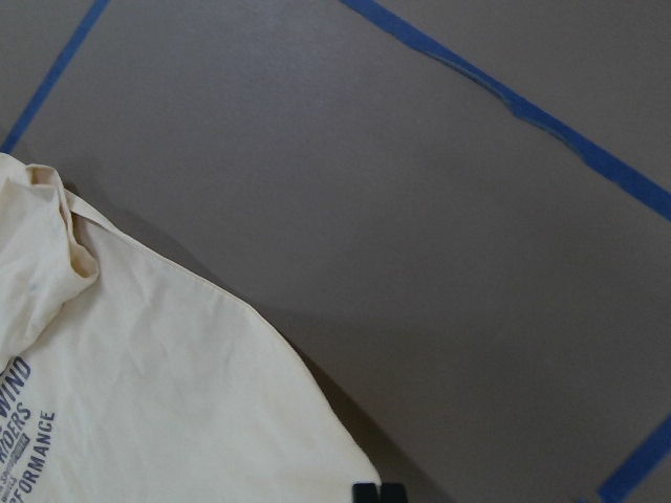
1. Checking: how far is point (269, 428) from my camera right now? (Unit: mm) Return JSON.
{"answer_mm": 237}
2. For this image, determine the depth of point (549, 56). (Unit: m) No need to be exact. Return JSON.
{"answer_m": 0.24}
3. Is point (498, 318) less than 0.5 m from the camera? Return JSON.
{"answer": true}
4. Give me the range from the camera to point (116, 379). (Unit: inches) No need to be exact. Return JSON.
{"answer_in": 11}
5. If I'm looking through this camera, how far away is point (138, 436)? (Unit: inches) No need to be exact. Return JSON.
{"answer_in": 11}
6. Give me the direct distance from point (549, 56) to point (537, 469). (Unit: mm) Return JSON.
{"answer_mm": 201}
